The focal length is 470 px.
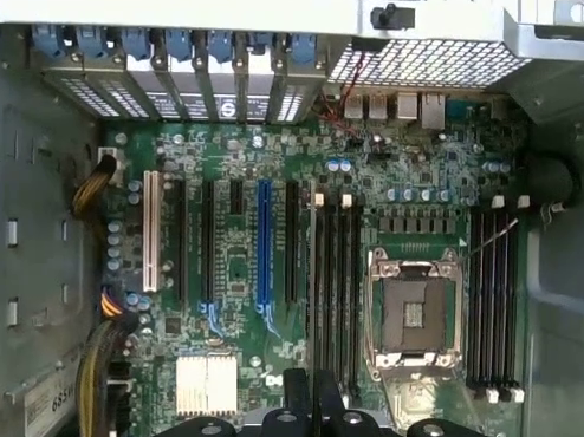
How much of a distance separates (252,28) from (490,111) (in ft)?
0.767

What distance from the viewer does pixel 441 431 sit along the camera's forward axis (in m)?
0.100

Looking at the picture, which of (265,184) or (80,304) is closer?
(80,304)

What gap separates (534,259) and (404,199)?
0.376ft

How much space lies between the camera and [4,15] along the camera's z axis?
18.8 centimetres

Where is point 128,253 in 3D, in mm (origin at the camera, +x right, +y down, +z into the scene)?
(-120, 26, 336)

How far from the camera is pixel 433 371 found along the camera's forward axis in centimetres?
35.5

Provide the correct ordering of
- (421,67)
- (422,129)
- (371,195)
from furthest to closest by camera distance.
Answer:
(371,195), (422,129), (421,67)

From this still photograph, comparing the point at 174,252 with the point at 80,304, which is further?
the point at 174,252

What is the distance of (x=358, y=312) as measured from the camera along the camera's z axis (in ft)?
1.157

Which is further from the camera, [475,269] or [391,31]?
[475,269]

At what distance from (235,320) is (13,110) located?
0.202 metres

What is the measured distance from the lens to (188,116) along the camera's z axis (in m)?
0.331

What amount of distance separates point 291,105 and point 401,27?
102 mm

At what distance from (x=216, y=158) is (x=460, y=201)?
18.9cm

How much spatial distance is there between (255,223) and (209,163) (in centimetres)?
5.6

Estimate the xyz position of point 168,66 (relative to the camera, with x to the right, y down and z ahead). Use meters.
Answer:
(-0.063, -0.077, 0.237)

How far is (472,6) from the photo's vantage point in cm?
21.0

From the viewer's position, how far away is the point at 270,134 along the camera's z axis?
0.351 metres

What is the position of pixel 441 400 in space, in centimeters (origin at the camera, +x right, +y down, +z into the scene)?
(11.6, 14.2, 35.7)

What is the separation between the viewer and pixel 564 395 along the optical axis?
32.2 centimetres

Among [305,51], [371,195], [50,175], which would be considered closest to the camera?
[305,51]

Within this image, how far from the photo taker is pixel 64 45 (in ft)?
0.735
